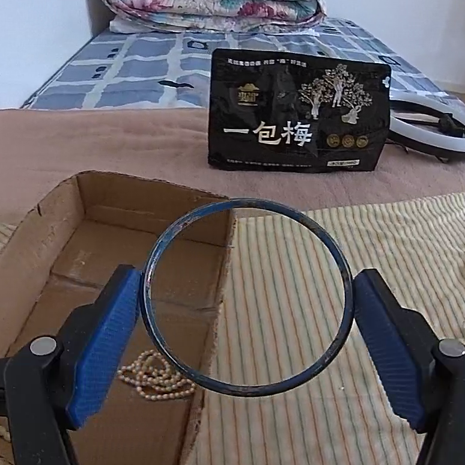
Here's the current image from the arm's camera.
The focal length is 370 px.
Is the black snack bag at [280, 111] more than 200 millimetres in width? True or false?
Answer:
false
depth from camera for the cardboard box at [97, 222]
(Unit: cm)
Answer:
~35.9 centimetres
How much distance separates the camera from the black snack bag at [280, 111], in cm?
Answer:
~44.8 centimetres
